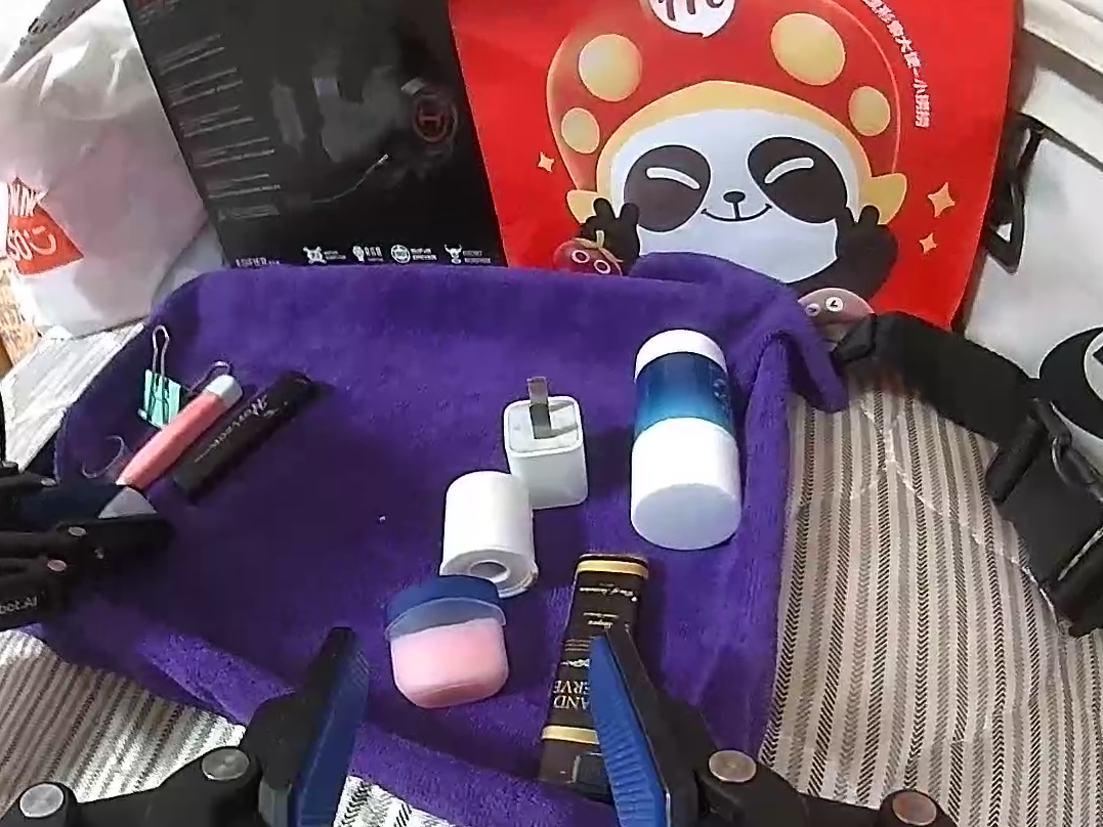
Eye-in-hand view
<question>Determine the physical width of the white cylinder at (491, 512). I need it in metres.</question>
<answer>0.028</answer>
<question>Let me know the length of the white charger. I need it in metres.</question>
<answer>0.046</answer>
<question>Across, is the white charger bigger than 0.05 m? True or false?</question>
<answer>false</answer>
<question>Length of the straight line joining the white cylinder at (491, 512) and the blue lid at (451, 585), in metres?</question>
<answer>0.026</answer>
